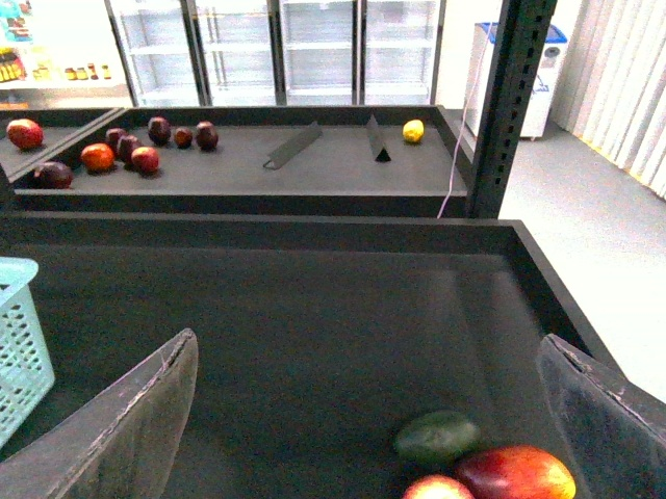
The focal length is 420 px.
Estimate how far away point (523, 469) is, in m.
0.422
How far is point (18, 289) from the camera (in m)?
0.481
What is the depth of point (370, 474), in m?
0.474
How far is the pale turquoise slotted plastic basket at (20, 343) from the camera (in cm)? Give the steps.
Physical size ≈ 20.3 cm
Opposite edges: (27, 259), (27, 416)
Size in pixels = 416 − 259 = 157 px
Depth = focal length × physical size / size in pixels = 420 × 20.3 / 157 = 54.3 cm
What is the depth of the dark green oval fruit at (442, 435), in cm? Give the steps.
Physical size ≈ 9.4 cm
Opposite edges: (400, 457), (472, 421)
Size in pixels = √((472 − 400)² + (457 − 421)²) = 80 px
Depth = focal length × physical size / size in pixels = 420 × 9.4 / 80 = 49.4 cm
